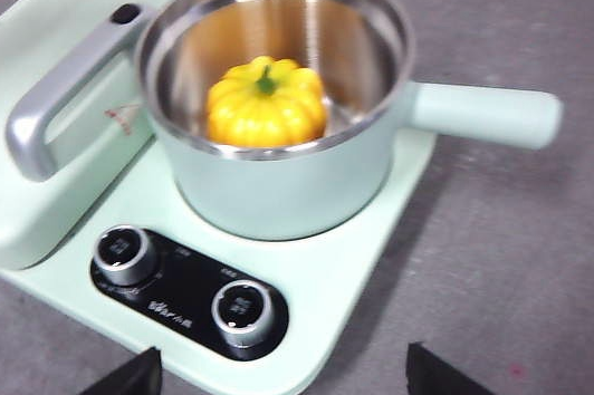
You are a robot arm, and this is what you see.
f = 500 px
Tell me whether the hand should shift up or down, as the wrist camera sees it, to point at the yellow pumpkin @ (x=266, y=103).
Up.
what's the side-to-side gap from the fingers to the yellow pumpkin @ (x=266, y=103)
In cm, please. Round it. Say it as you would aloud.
Left: one centimetre.
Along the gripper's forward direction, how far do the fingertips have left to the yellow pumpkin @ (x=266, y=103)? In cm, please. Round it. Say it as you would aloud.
Twenty-two centimetres.
